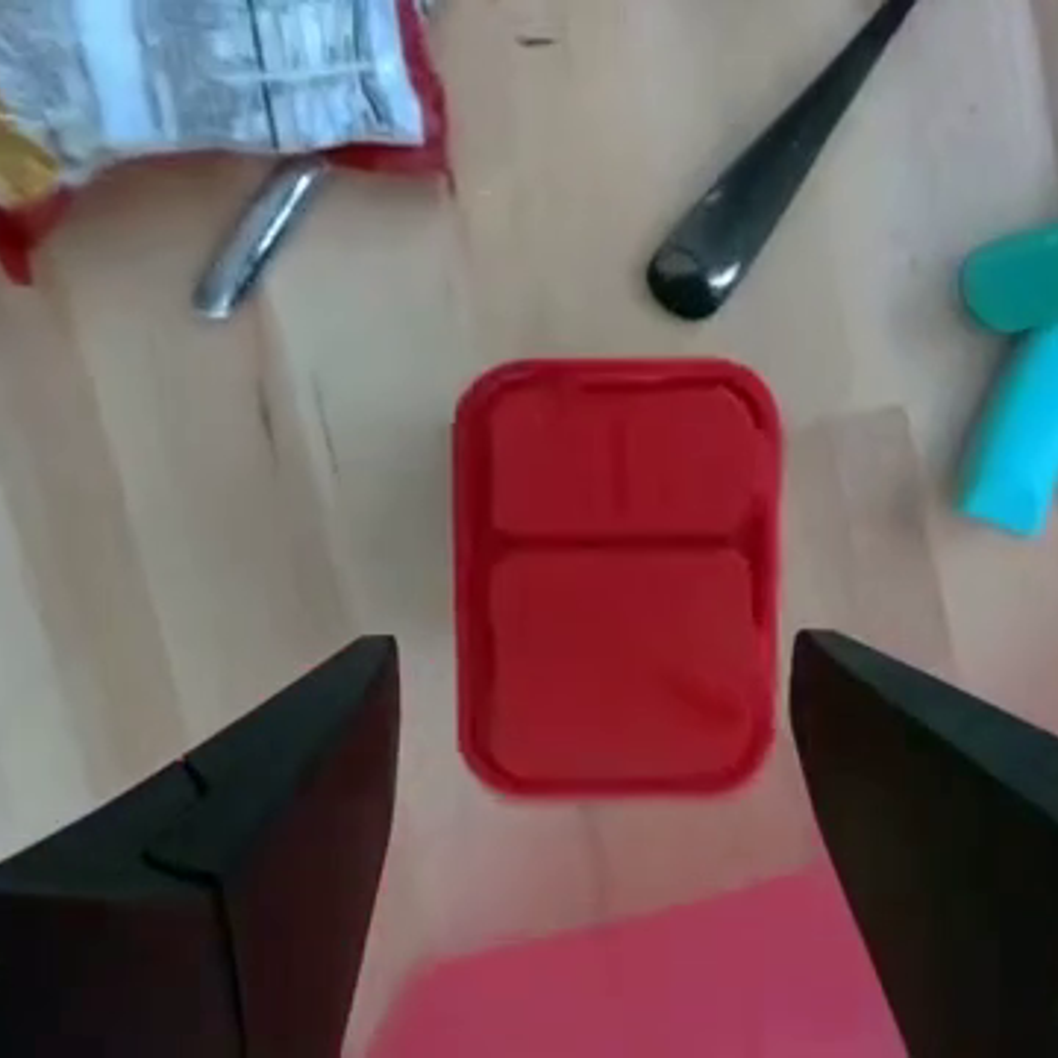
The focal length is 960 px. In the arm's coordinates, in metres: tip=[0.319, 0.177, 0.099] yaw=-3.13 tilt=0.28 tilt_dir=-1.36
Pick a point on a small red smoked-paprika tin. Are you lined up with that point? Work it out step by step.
Small red smoked-paprika tin: at (615, 574)
Where the gripper would land: (609, 639)
Offset right in the image ≈ 0.001 m
Offset up in the image ≈ 0.009 m
Image right, in the arm's axes = (cos(yaw), sin(yaw)) = (cos(-3.13), sin(-3.13)) = (-1.000, -0.012)
Image up, in the arm's axes = (-sin(yaw), cos(yaw)) = (0.012, -1.000)
Move = offset right × image right + offset up × image up = 0.001 × (-1.000, -0.012) + 0.009 × (0.012, -1.000) = (-0.001, -0.009) m
New position = tip + move = (0.319, 0.177) + (-0.001, -0.009) = (0.318, 0.168) m
Distance to move = √((-0.001)² + (-0.009)²) = 0.009 m
Lined up (within 0.02 m)? 0.009 < 0.02, so yes
